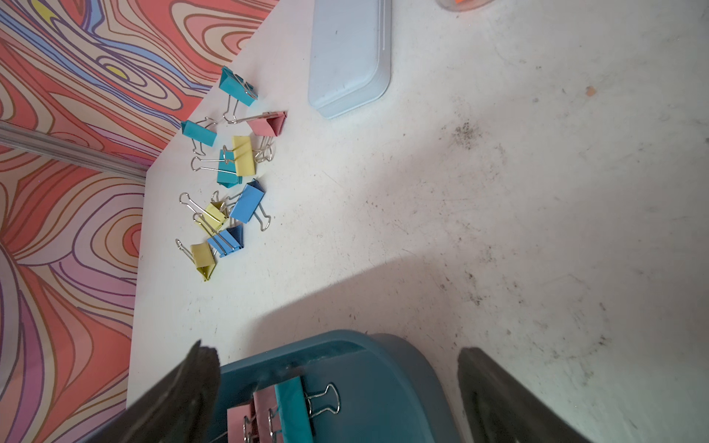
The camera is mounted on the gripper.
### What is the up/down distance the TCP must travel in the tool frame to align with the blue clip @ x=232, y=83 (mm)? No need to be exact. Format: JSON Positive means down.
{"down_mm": -94}

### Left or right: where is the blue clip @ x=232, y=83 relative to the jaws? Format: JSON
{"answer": "left"}

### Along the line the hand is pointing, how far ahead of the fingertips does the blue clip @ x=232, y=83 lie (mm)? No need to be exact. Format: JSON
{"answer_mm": 354}

